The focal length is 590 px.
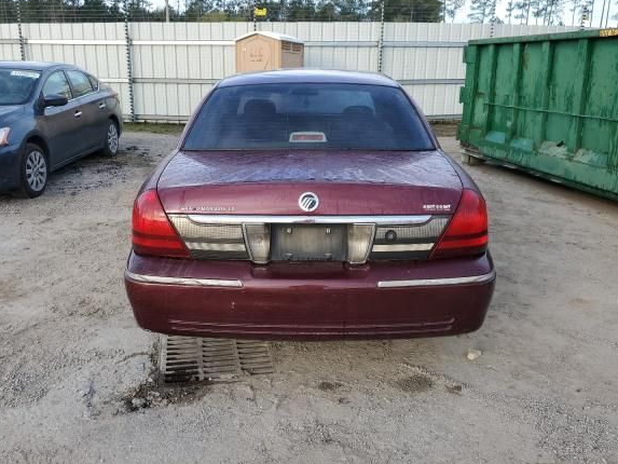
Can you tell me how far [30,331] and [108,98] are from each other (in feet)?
20.5

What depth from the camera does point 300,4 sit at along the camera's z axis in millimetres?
47142

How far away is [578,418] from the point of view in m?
2.72

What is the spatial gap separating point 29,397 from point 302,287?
1.47 meters

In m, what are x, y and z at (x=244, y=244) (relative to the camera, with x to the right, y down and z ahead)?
(-0.28, 0.05, 2.57)

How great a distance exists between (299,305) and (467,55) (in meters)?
7.74

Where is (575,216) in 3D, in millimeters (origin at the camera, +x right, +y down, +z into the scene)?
(2867, -169, 6344)

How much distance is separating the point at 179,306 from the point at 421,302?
42.2 inches

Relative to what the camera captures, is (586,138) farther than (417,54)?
No

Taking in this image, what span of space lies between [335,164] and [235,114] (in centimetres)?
90

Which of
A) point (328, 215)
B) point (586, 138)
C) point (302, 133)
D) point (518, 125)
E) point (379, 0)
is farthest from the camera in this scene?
point (379, 0)

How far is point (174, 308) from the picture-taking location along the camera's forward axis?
2638 mm

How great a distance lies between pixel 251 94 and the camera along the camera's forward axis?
3.60 m

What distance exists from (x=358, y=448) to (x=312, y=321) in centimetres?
57

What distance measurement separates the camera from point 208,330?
268 cm

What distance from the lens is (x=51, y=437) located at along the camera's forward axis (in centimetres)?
254

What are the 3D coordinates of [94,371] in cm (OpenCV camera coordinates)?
(-112, 73, 308)

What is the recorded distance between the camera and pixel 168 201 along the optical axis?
2.62 metres

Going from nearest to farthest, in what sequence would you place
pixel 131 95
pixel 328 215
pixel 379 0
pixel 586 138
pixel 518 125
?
pixel 328 215 → pixel 586 138 → pixel 518 125 → pixel 131 95 → pixel 379 0

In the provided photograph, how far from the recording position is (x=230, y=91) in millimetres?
3689

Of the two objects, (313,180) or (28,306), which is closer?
(313,180)

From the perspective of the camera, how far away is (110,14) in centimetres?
1544

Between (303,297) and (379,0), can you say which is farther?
(379,0)
